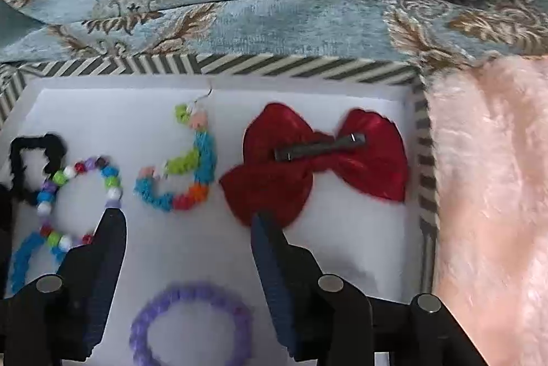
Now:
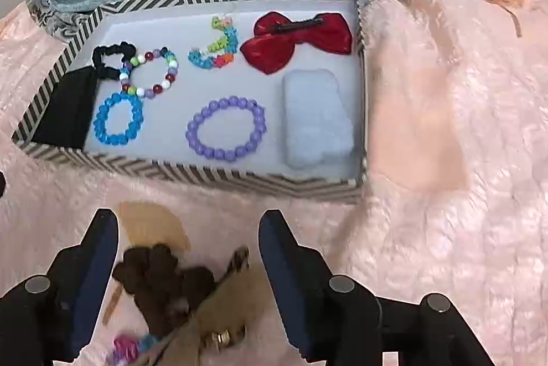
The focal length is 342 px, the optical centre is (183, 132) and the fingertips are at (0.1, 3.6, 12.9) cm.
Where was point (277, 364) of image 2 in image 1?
out of view
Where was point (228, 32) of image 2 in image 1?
[200, 143]
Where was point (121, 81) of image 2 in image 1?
[40, 217]
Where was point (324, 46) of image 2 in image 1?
[360, 185]
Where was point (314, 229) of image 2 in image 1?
out of view
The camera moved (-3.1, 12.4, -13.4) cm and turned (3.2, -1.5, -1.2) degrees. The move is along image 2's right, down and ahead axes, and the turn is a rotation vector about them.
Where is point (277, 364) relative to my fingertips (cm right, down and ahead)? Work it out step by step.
Same point in image 1: out of view, so can't triangulate
Depth ≈ 16.5 cm
Right of the camera ≈ 5.6 cm
Down from the camera ≈ 13.9 cm
Offset = (right, down, depth) − fingertips = (5.6, 13.9, 16.5) − (0.1, 3.6, 12.9) = (5.5, 10.3, 3.6) cm
Between the fingers? no
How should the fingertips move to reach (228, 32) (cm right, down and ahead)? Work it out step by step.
Same point in image 1: (200, 143)
Lens distortion: small
Without the rotation = (200, 143) rotated by (-3.2, 1.5, 1.2) degrees = (209, 163)
Parallax in y = 163 − 32 = 131 px
Pixels from centre = 163 − 132 = 31 px
Depth = (focal length × move down − pixels from centre × move ahead) / parallax = (342 × 12.4 − 31 × (-13.4)) / 131 = (4240.8 − (-415.4)) / 131 = 4656.2 / 131 = 35.5 cm
Right of the camera ≈ 4.8 cm
Down from the camera ≈ -10.7 cm
Offset = (right, down, depth) − fingertips = (4.8, -10.7, 35.5) − (0.1, 3.6, 12.9) = (4.7, -14.3, 22.6) cm
Between the fingers? no
